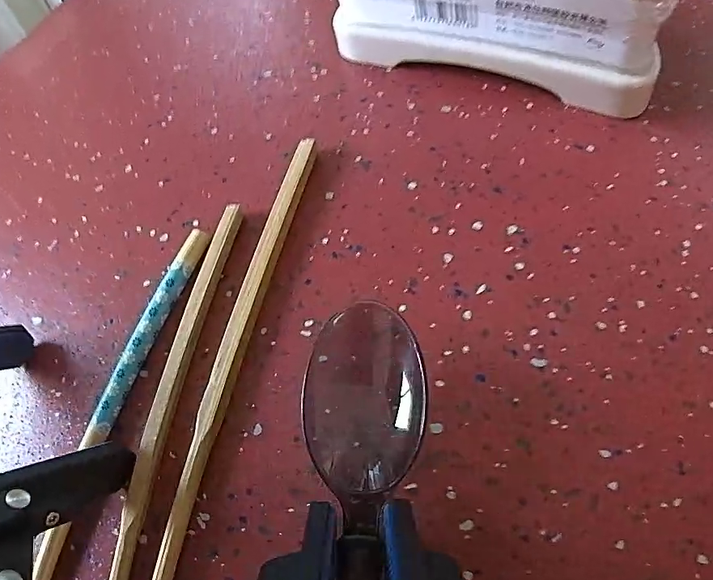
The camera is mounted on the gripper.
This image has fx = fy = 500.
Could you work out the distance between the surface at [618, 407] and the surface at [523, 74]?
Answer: 14.4 centimetres
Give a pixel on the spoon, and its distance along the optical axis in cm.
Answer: [367, 399], 12.3 centimetres
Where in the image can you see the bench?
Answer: [652, 294]
